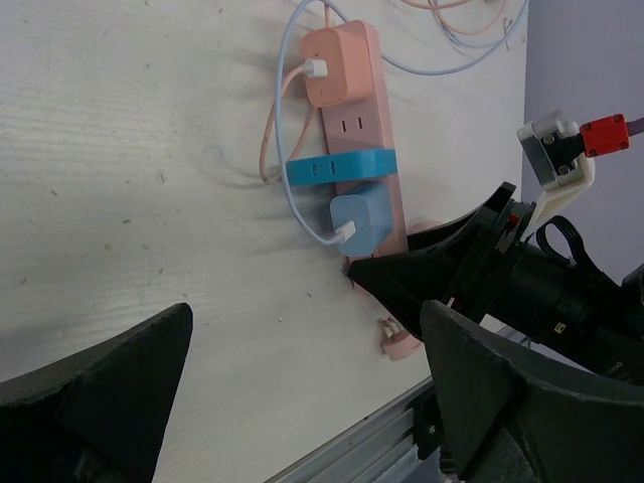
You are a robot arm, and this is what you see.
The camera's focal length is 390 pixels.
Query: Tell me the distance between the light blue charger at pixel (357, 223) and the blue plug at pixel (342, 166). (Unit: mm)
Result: About 41 mm, straight-line.
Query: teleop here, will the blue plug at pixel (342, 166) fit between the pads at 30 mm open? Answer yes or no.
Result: yes
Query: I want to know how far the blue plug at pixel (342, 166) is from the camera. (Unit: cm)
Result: 25.1 cm from the camera.
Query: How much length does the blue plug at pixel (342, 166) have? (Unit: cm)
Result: Maybe 7.6 cm.
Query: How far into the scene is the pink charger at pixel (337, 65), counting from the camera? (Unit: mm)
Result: 243 mm or so.
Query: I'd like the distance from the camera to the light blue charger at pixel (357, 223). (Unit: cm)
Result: About 26.7 cm from the camera.
